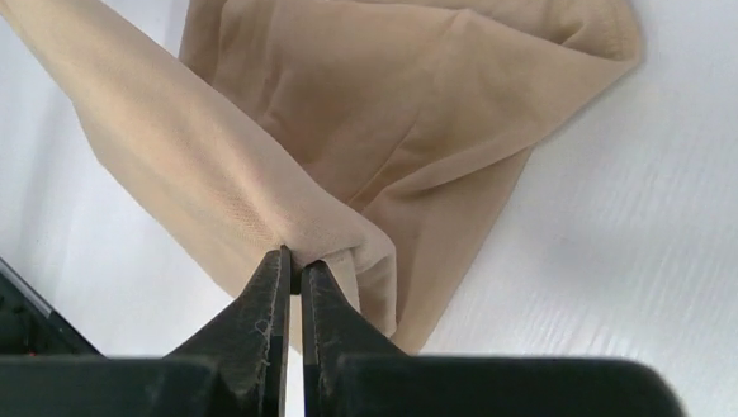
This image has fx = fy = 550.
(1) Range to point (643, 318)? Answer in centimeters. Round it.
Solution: 25 centimetres
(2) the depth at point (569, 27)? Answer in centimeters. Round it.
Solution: 27 centimetres
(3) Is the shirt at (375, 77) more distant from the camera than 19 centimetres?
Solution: Yes
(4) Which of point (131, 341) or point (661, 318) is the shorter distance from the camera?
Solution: Point (661, 318)
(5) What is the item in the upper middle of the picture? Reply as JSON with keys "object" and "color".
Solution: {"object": "folded cloth, possibly a garment", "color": "tan"}
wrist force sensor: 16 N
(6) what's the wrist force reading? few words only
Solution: 16 N
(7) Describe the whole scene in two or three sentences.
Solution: A black gripper at the bottom of the view is pinching a piece of tan fabric, possibly a garment. Part of the cloth is pulled up toward the upper left while the rest lies loosely folded on a plain white surface. A dark object is partly visible at the lower left edge.
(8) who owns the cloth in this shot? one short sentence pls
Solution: I can't tell who owns it from the photo.
